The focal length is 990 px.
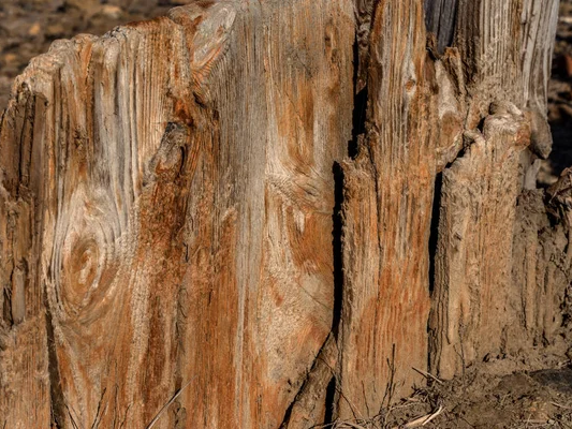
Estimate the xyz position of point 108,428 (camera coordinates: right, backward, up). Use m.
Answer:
(-0.46, -2.53, -0.55)

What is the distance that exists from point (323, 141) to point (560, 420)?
116cm

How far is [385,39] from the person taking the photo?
275cm

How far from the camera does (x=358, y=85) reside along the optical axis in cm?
286

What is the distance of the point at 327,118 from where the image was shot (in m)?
2.85

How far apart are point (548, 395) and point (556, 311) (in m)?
0.46

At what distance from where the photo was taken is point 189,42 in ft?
7.96

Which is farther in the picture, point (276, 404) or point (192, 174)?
point (276, 404)

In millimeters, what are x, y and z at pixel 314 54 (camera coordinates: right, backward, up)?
(81, -2755, 448)

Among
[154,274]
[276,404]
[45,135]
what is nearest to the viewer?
[45,135]

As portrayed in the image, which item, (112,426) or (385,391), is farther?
(385,391)

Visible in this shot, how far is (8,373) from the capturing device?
219 centimetres

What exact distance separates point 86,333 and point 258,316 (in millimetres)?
625

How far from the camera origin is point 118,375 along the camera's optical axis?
8.18 ft

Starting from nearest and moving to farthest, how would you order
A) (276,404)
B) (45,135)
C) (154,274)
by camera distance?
(45,135) < (154,274) < (276,404)

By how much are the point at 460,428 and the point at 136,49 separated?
62.1 inches

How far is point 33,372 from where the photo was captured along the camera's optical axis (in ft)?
7.37

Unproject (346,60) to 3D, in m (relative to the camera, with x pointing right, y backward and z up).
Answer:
(0.17, -2.84, 0.44)

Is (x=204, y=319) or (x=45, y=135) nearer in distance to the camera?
(x=45, y=135)

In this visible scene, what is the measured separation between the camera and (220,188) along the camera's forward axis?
2.59m

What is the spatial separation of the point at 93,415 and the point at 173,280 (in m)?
0.39

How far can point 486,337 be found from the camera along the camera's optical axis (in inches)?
131

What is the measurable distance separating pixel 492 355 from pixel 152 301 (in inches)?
53.7
